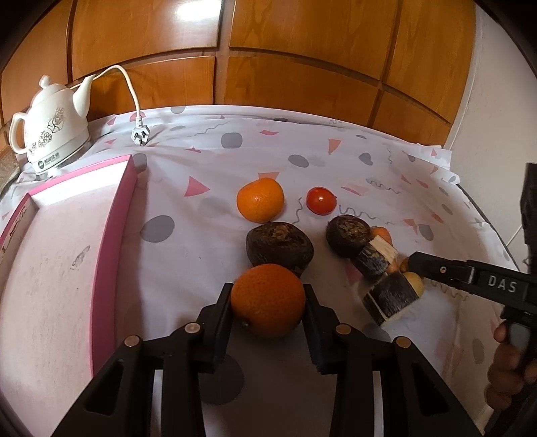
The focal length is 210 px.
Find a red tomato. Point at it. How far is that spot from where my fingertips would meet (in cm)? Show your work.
Where the fingertips would meet: at (266, 288), depth: about 13.1 cm
Red tomato: at (321, 201), depth: about 19.1 cm
Forward = object depth - fingertip depth = 19.1 - 13.1 = 6.0 cm
Right of the fingertips: about 5.3 cm
Down from the fingertips: about -6.6 cm
Distance = sqrt(forward^2 + right^2 + down^2) = sqrt(6.0^2 + 5.3^2 + (-6.6)^2) = 10.4 cm
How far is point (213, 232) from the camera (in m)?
0.160
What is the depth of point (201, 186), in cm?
19.7
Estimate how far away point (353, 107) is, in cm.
40.3
